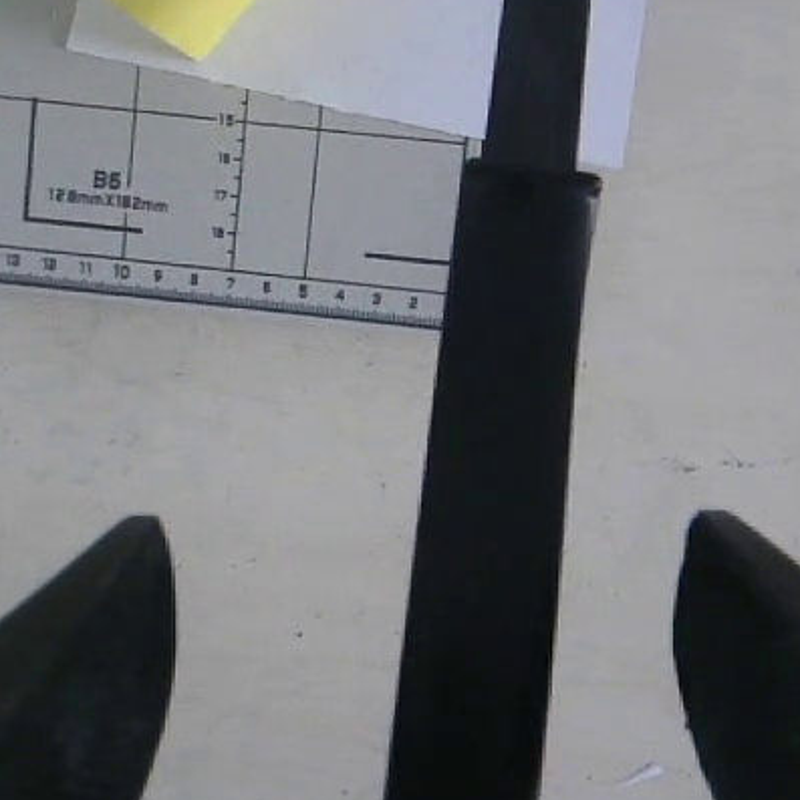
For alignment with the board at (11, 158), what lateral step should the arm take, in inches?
left: 4.4
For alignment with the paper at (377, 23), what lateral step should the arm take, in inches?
left: 0.4
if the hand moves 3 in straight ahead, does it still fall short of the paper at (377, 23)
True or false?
true
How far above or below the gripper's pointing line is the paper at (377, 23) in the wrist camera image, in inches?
up: 2.1
